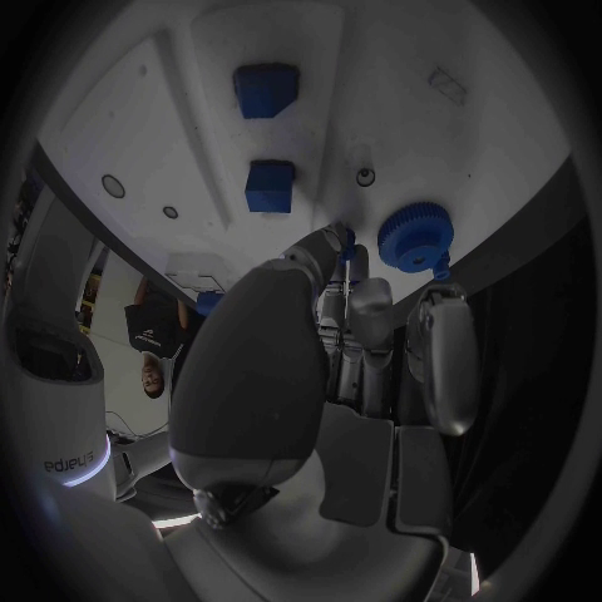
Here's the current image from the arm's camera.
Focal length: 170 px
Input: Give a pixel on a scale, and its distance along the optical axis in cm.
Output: This photo doesn't show any scale.
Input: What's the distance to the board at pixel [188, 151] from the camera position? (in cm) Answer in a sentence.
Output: Along the camera's viewing axis, the board at pixel [188, 151] is 6.1 cm out.
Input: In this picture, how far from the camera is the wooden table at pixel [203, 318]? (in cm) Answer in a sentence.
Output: I can't find the wooden table in this picture.
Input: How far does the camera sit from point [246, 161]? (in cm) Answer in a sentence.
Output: Point [246, 161] lies at roughly 7.1 cm from the camera.
